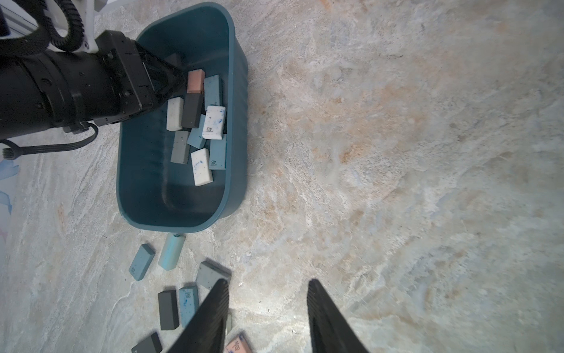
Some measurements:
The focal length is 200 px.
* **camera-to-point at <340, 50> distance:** 10 inches
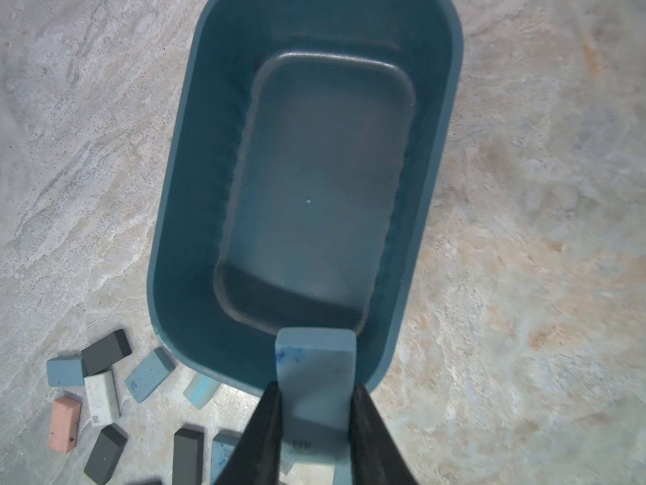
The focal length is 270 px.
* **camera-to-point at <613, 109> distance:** 8 inches
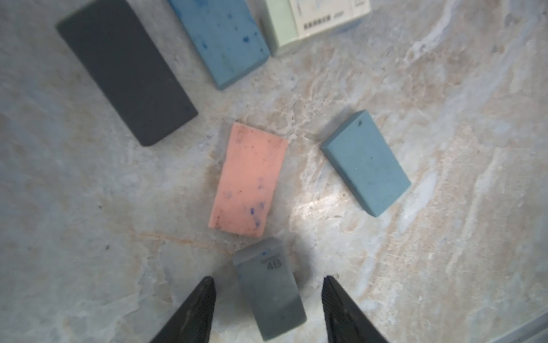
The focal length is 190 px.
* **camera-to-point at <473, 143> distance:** 4 inches
